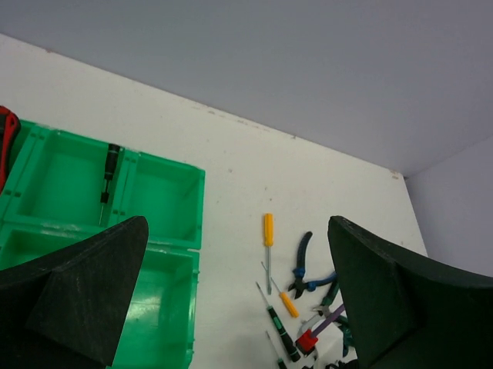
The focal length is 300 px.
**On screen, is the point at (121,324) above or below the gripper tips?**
below

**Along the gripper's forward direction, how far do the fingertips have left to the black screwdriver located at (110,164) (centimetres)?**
24 centimetres

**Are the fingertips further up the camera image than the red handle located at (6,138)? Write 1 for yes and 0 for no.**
0

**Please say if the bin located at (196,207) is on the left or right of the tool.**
left

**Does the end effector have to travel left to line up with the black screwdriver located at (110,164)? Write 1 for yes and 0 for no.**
1

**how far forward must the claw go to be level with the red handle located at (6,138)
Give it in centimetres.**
22 centimetres

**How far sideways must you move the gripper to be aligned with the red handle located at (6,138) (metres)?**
left 0.31 metres

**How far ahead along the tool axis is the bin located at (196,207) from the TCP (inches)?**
8 inches

